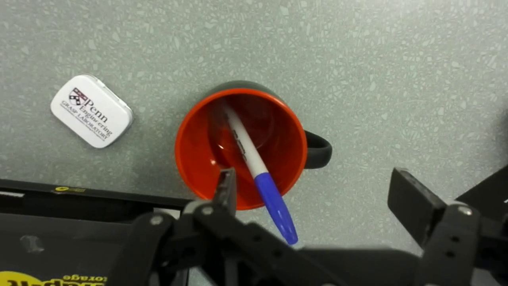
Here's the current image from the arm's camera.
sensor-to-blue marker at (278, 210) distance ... 19.5 centimetres
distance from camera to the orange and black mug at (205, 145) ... 26.2 centimetres
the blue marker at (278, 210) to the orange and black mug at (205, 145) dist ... 10.0 centimetres
